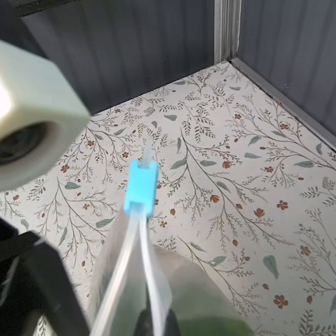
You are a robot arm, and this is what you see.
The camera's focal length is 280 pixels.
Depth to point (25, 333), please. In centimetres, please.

Somewhere near 12.1 cm.

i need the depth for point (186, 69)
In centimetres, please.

78.0 cm or so.

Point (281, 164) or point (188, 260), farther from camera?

Point (281, 164).

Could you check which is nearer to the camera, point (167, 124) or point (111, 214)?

Should be point (111, 214).

